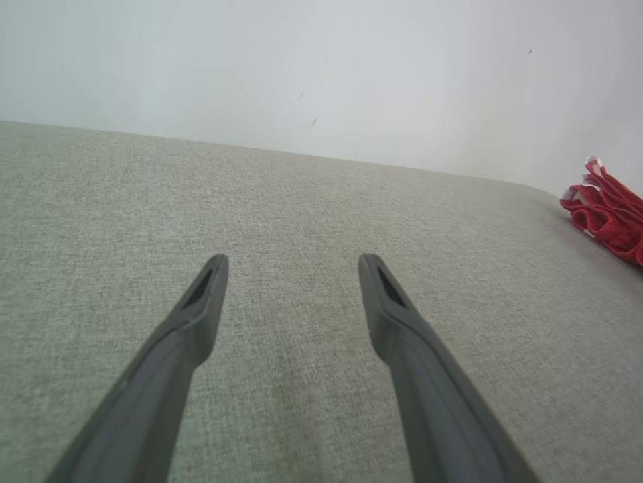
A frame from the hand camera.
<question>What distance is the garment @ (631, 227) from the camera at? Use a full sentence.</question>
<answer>The depth of the garment @ (631, 227) is 37.1 centimetres.</answer>
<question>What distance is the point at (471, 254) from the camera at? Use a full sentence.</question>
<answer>The depth of the point at (471, 254) is 25.8 centimetres.</answer>
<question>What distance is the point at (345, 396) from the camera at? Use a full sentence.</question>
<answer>The depth of the point at (345, 396) is 13.2 centimetres.</answer>
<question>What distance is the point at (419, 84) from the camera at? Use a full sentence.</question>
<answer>The depth of the point at (419, 84) is 57.1 centimetres.</answer>
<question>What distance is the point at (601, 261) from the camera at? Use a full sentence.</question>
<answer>The depth of the point at (601, 261) is 33.6 centimetres.</answer>
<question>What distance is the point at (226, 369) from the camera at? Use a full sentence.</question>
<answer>The depth of the point at (226, 369) is 12.2 centimetres.</answer>
